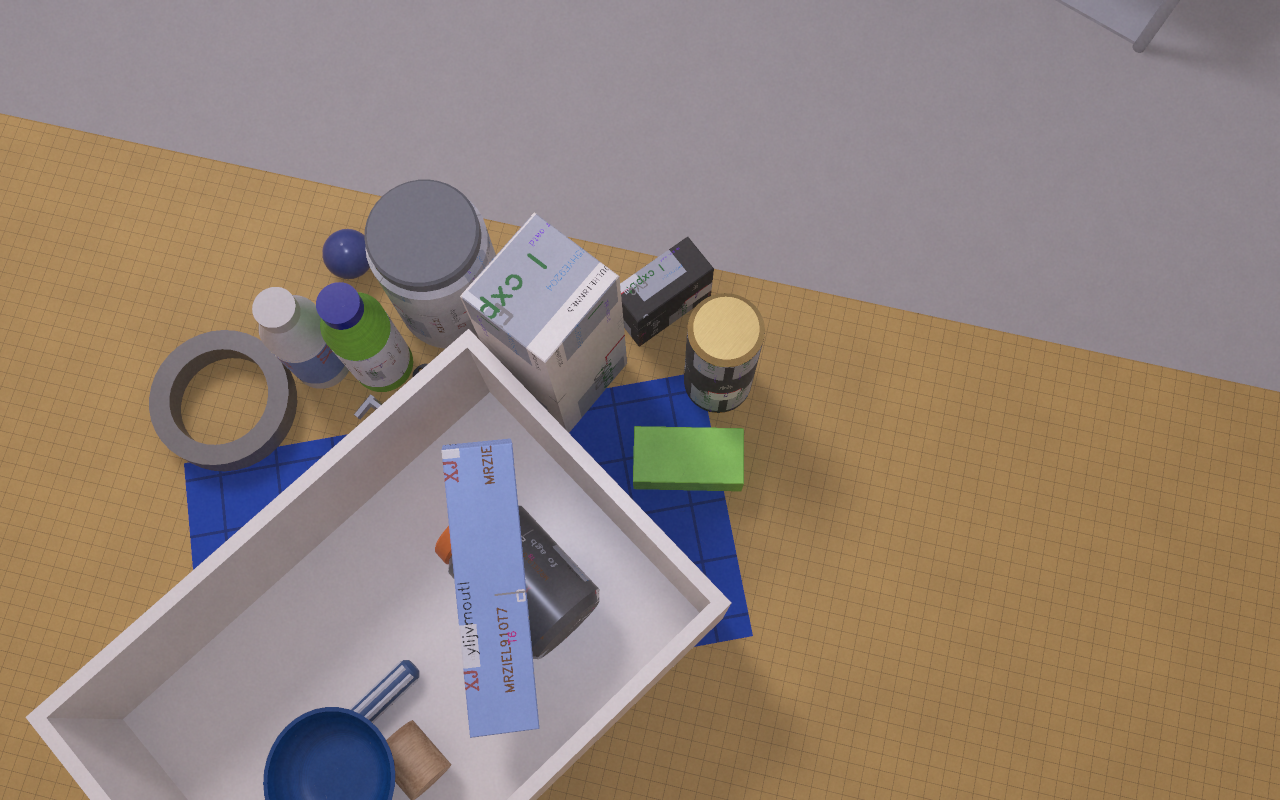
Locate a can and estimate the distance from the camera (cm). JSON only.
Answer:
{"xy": [722, 351], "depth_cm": 83.4}

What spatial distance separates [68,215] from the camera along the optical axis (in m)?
1.014

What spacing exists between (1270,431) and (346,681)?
728mm

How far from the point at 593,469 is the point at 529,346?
0.105 meters

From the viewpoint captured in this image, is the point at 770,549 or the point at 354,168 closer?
the point at 770,549

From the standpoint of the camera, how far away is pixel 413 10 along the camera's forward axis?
2.021 meters

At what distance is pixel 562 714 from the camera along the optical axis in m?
0.901

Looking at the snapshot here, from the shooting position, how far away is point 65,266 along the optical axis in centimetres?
100.3

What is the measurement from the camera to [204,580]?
2.679 ft

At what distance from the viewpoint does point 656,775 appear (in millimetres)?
893

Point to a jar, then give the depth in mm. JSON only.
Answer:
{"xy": [428, 256], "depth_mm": 849}

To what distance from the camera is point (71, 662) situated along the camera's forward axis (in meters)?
0.921

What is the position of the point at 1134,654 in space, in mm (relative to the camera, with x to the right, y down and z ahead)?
(365, 188, 910)

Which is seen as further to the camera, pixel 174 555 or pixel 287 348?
pixel 174 555

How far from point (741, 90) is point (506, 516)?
51.86 inches

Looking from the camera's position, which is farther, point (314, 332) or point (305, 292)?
point (305, 292)

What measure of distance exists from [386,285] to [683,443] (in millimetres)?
246

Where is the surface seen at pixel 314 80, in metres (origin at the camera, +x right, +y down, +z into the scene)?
(-0.525, -0.516, 1.991)

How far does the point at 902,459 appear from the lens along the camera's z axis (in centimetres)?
95.0
